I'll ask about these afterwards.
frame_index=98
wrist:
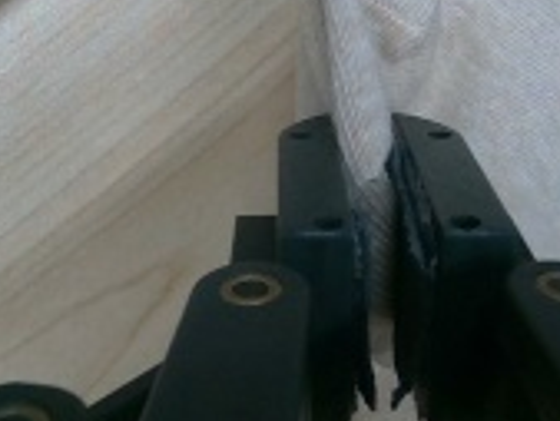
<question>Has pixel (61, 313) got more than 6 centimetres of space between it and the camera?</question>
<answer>yes</answer>
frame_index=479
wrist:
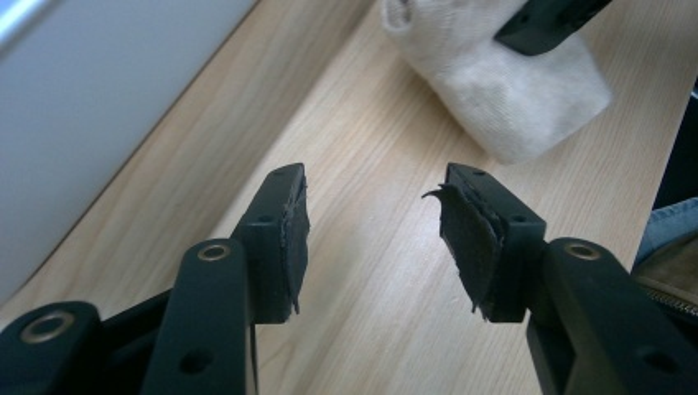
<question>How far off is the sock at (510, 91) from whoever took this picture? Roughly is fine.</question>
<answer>around 14 centimetres</answer>
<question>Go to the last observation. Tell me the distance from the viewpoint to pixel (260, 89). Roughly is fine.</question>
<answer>around 16 centimetres</answer>
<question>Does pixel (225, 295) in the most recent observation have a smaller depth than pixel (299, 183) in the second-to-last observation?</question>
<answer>yes</answer>
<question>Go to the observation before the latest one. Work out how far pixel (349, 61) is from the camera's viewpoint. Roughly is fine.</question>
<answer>around 11 centimetres</answer>
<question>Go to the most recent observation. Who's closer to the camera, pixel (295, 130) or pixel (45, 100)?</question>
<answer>pixel (45, 100)</answer>
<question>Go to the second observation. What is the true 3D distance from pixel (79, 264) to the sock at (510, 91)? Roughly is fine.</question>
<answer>around 18 centimetres</answer>
